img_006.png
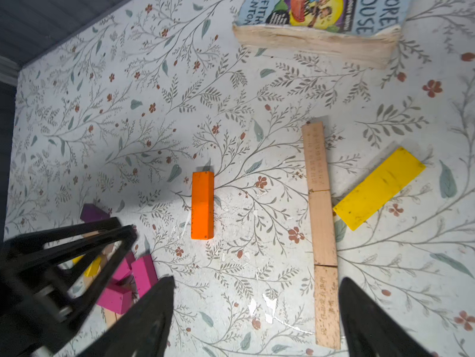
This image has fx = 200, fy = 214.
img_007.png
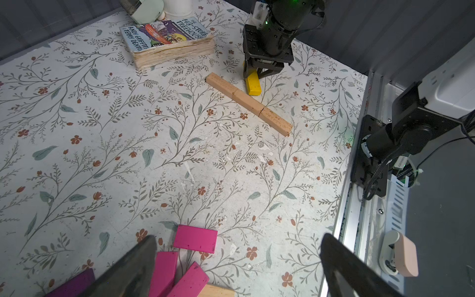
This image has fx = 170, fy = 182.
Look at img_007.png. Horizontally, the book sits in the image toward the left.
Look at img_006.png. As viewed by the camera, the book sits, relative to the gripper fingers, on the right.
